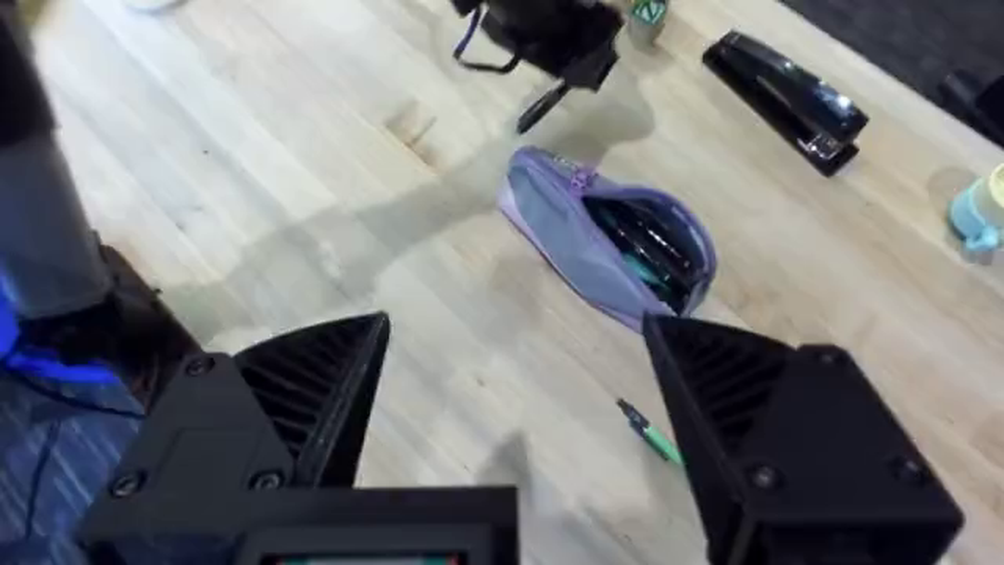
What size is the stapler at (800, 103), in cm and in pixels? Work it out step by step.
Actual size ≈ 17.4 cm
Edges: (727, 35), (854, 154)
Apparent size = √((854 − 727)² + (154 − 35)²) = 174 px
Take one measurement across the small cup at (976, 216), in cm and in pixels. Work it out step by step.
Actual size ≈ 6.3 cm
Edges: (976, 181), (976, 251)
Apparent size = 251 − 181 = 70 px
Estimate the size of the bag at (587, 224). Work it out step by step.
Actual size ≈ 20.9 cm
Edges: (507, 178), (705, 293)
Apparent size = √((705 − 507)² + (293 − 178)²) = 229 px
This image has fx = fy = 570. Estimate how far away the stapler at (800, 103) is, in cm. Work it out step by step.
Depth = focal length × actual size / apparent size = 570 × 17.4 / 174 = 57.0 cm
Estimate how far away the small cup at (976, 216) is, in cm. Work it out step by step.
Depth = focal length × actual size / apparent size = 570 × 6.3 / 70 = 51.3 cm
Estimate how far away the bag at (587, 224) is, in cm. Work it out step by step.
Depth = focal length × actual size / apparent size = 570 × 20.9 / 229 = 52.0 cm
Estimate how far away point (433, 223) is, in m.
0.59
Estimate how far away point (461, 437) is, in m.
0.52
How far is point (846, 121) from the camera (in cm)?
52.5
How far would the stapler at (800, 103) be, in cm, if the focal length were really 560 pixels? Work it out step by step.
Depth = focal length × actual size / apparent size = 560 × 17.4 / 174 = 56.0 cm
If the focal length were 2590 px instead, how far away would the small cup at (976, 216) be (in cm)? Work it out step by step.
Depth = focal length × actual size / apparent size = 2590 × 6.3 / 70 = 233.1 cm
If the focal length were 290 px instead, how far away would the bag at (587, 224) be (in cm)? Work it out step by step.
Depth = focal length × actual size / apparent size = 290 × 20.9 / 229 = 26.5 cm
